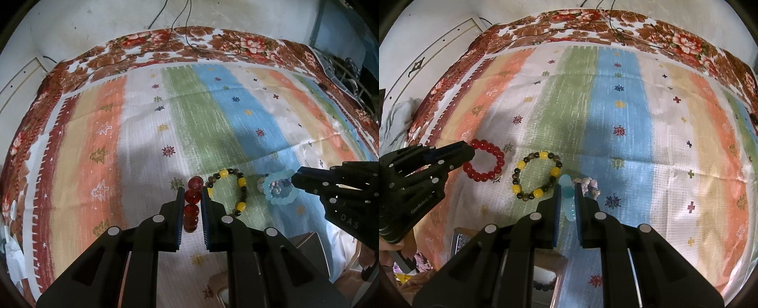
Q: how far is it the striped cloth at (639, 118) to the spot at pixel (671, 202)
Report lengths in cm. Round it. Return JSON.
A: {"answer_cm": 16}
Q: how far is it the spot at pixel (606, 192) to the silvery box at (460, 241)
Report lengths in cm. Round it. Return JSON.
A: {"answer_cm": 20}
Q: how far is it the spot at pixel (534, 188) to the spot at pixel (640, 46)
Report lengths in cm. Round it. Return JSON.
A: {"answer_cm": 59}
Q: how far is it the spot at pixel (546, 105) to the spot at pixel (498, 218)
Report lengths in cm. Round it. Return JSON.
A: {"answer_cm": 23}
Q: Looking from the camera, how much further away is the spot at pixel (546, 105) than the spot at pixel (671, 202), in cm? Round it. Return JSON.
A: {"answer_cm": 11}
